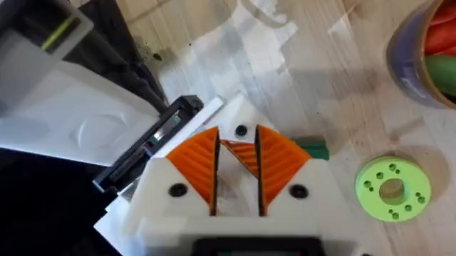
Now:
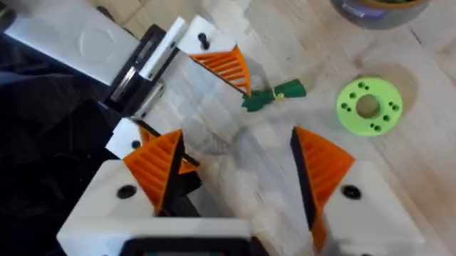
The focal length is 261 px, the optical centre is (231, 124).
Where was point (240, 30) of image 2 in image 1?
[272, 67]
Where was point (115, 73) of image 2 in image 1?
[119, 155]
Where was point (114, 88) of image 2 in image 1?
[115, 168]
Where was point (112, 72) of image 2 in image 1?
[116, 155]
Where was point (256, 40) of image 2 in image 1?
[287, 83]
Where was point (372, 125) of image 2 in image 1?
[390, 211]
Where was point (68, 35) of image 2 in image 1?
[61, 127]
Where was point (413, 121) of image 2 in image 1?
[433, 212]
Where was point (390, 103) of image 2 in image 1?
[417, 193]
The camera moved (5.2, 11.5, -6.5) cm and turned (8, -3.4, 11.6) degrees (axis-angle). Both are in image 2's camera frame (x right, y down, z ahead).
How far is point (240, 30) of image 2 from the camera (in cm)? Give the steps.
In image 1: (272, 67)
Lens distortion: small
With the camera's turn undone = (272, 67) rotated by (-8, 3.4, -11.6) degrees = (278, 95)
Shift in y = 95 − 30 = 65 px
Pixels from centre = 95 − 124 = -29 px
Depth = (focal length × move down − pixels from centre × move ahead) / shift = (261 × 11.5 − (-29) × (-6.5)) / 65 = (3001.5 − 188.5) / 65 = 2813 / 65 = 43.3 cm
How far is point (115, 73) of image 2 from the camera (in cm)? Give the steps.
In image 1: (119, 155)
Lens distortion: small
With the camera's turn undone = (119, 155) rotated by (-8, 3.4, -11.6) degrees = (146, 212)
Shift in y = 212 − 73 = 139 px
Pixels from centre = 212 − 124 = 88 px
Depth = (focal length × move down − pixels from centre × move ahead) / shift = (261 × 11.5 − 88 × (-6.5)) / 139 = (3001.5 − (-572)) / 139 = 3573.5 / 139 = 25.7 cm
